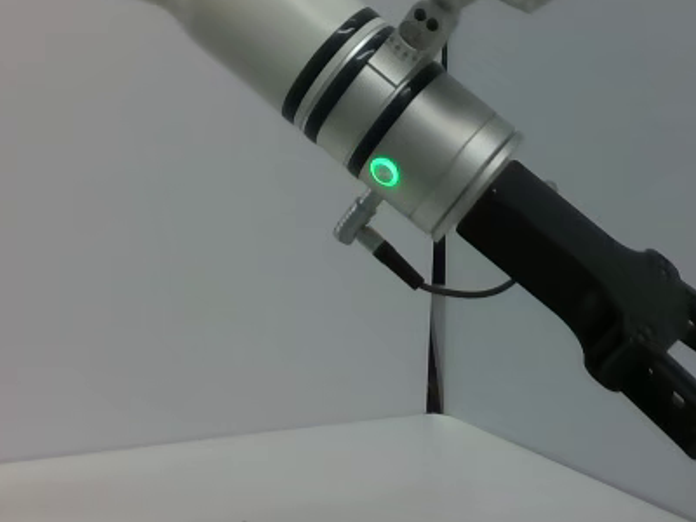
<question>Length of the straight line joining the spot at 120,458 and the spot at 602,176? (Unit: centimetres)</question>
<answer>44.3 cm.</answer>
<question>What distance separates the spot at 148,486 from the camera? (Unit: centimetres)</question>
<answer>80.2 cm.</answer>
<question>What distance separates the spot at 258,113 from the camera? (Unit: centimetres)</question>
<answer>90.9 cm.</answer>
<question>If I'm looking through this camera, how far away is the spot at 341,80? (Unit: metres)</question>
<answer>0.435 m.</answer>
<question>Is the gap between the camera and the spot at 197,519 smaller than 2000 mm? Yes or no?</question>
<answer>Yes.</answer>
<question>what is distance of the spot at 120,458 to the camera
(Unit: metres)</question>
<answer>0.868 m.</answer>
